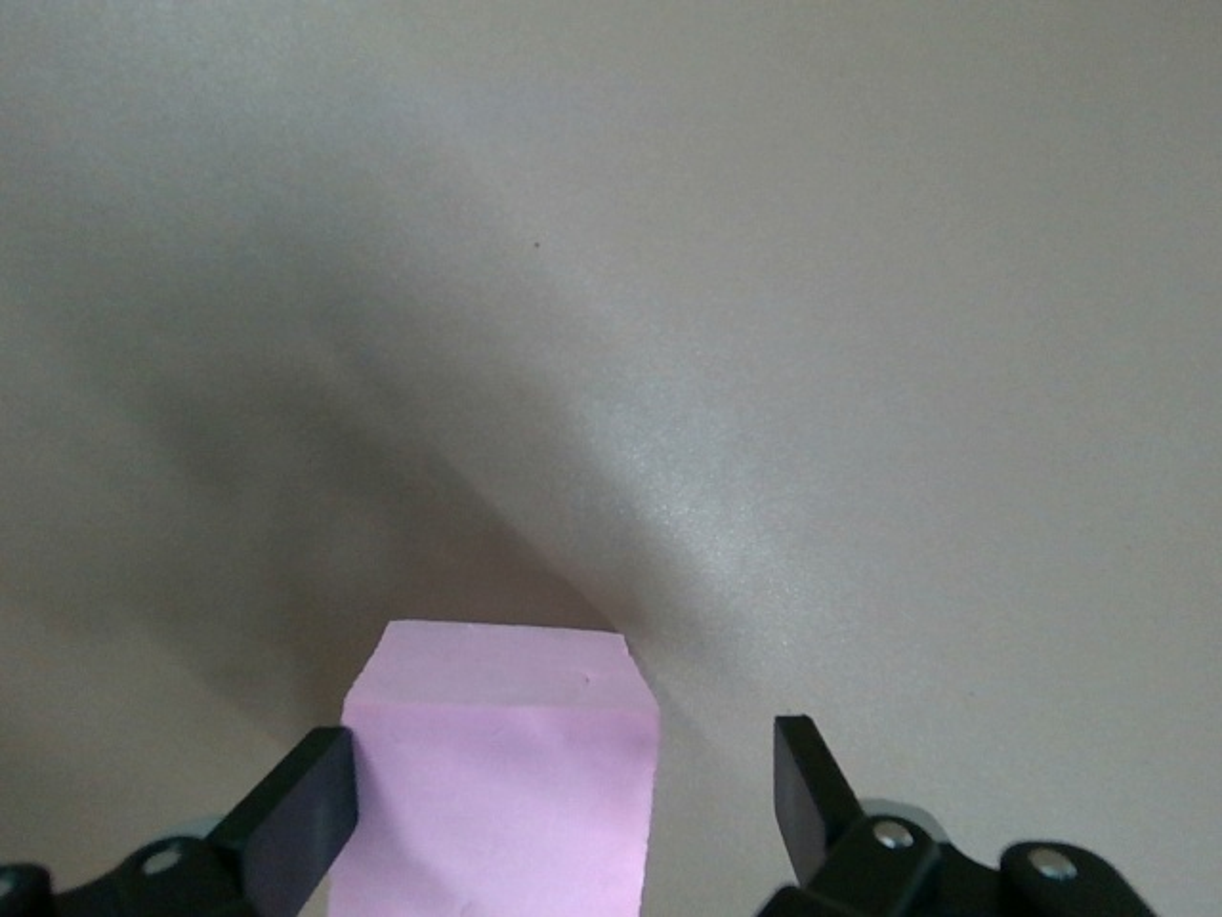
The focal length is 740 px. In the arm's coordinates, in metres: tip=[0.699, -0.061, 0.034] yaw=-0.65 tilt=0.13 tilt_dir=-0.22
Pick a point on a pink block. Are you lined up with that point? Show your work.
Pink block: at (506, 740)
Spot straight below the gripper: (567, 730)
Error right in the image: about -0.013 m
Error up in the image: about 0.006 m
Image right, in the arm's axes = (cos(yaw), sin(yaw)) = (cos(-0.65), sin(-0.65)) = (0.796, -0.605)
Image up, in the arm's axes = (-sin(yaw), cos(yaw)) = (0.605, 0.796)
Move = error right * image right + error up * image up = -0.013 * (0.796, -0.605) + 0.006 * (0.605, 0.796) = (-0.007, 0.013) m
Target = tip + move = (0.699, -0.061) + (-0.007, 0.013) = (0.692, -0.048) m
Length of the move = sqrt((-0.007)^2 + 0.013^2) = 0.015 m
Lined up (within 0.02 m)? 0.015 < 0.02, so yes
